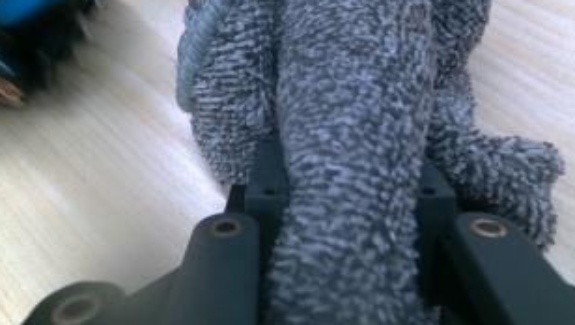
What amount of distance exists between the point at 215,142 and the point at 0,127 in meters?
0.09

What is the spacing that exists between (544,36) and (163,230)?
13.8 centimetres

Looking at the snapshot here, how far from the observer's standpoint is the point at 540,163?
0.284 feet

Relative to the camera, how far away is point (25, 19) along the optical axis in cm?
9.9

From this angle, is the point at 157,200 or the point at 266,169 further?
the point at 157,200

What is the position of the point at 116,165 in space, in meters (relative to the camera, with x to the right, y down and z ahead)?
(-0.052, 0.001, 0.126)

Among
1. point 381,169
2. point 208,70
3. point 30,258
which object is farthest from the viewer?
point 30,258

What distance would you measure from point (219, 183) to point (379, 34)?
2.44 inches

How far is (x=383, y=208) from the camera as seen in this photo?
6.8cm

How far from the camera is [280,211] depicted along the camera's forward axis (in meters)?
0.07

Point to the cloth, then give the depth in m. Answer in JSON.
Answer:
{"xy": [368, 56], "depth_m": 0.075}

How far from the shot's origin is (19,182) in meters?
0.13

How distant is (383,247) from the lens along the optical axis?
0.07 metres

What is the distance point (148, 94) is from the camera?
0.14 m

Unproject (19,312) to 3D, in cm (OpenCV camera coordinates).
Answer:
(-7.1, 4.0, 11.0)

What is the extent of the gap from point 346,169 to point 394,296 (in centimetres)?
2.2

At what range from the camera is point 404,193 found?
70mm

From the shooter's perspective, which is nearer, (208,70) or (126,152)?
(208,70)
